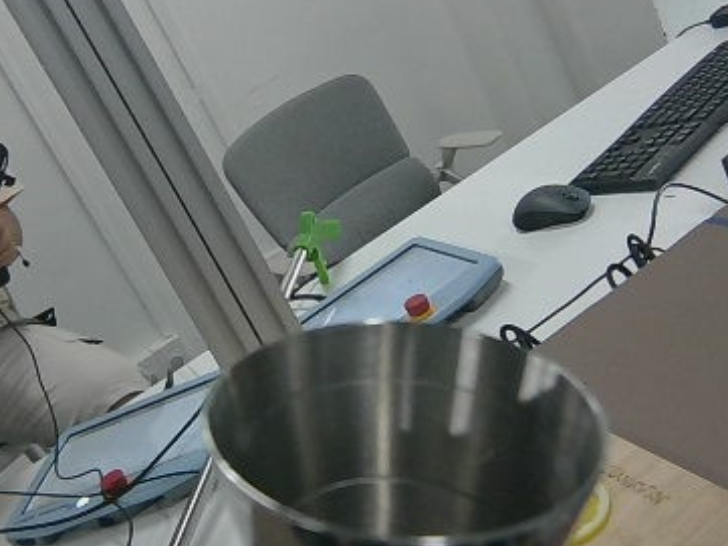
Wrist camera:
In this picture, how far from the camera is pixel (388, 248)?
Approximately 1.388 m
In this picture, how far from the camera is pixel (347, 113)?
Approximately 2.182 m
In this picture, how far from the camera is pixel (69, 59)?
Approximately 0.562 m
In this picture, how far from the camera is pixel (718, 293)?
Approximately 0.728 m
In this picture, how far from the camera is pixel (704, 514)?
Approximately 0.520 m
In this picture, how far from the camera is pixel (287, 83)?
Approximately 2.726 m
